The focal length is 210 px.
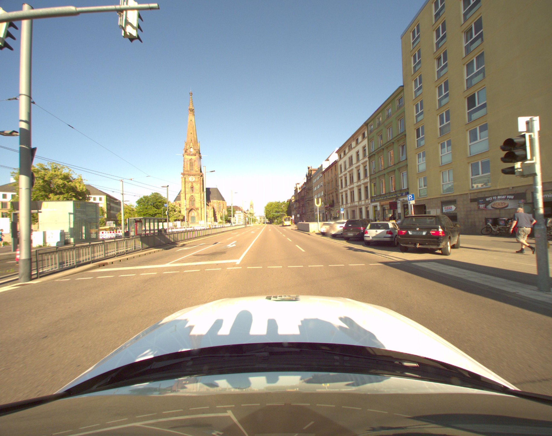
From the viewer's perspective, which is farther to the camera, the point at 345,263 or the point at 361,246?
the point at 361,246

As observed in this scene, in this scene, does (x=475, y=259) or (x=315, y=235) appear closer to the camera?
(x=475, y=259)

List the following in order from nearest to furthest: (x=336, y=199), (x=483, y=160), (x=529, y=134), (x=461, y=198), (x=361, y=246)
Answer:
(x=529, y=134)
(x=361, y=246)
(x=483, y=160)
(x=461, y=198)
(x=336, y=199)

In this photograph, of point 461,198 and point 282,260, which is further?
point 461,198

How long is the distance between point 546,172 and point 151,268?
70.7 feet

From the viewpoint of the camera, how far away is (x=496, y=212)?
49.6ft

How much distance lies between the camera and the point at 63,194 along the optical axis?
6129 centimetres

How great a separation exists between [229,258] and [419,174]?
2288cm

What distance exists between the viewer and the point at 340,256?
889 cm

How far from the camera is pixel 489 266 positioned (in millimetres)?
6489

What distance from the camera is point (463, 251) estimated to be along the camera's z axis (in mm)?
9362

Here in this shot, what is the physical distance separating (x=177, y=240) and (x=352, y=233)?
1439 centimetres

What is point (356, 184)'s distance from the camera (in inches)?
1513

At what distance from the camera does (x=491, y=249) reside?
9.57 meters

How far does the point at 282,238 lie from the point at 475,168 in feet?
56.3

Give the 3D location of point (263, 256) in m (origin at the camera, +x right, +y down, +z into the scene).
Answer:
(-0.71, 1.73, 9.05)

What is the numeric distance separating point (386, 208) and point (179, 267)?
30.3 metres

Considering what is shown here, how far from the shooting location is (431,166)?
20705 millimetres

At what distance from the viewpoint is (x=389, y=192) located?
92.4ft

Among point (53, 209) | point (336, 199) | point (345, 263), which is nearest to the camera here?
point (345, 263)

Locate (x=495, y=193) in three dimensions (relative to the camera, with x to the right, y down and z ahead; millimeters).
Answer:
(15795, -1712, 15124)

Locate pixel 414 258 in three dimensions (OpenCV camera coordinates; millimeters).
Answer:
(5161, 1583, 7926)

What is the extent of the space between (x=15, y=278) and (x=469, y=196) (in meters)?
27.0
